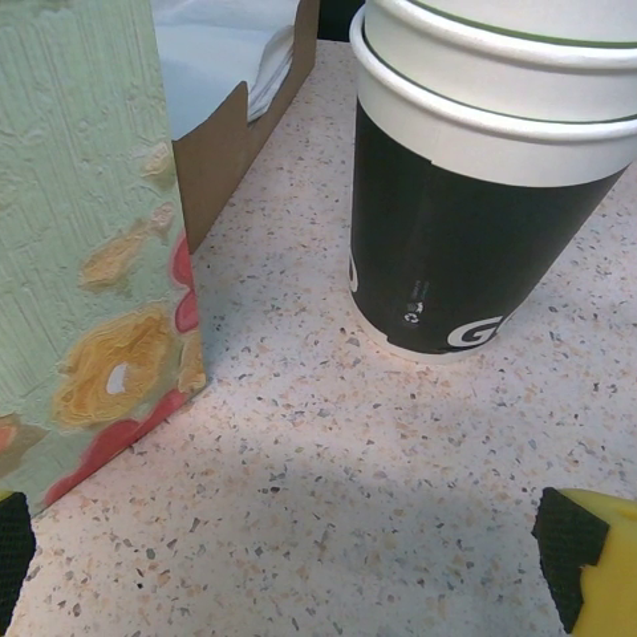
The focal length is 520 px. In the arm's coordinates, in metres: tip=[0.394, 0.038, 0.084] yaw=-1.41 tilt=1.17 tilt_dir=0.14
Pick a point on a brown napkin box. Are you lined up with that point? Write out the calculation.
Brown napkin box: pixel (240, 93)
Where the gripper would land if lowered straight down: (271, 610)
Error right in the picture ≈ -0.015 m
Error up in the picture ≈ 0.197 m
Picture right, in the arm's axes = (cos(yaw), sin(yaw)) = (cos(-1.41), sin(-1.41)) = (0.160, -0.987)
Picture up, in the arm's axes = (-sin(yaw), cos(yaw)) = (0.987, 0.160)
Move = error right * picture right + error up * picture up = -0.015 * (0.160, -0.987) + 0.197 * (0.987, 0.160) = (0.192, 0.046) m
Goal = tip + move = (0.394, 0.038) + (0.192, 0.046) = (0.586, 0.084) m
Length of the move = sqrt(0.192^2 + 0.046^2) = 0.197 m
Lined up (within 0.02 m)? 0.197 >= 0.02, so no
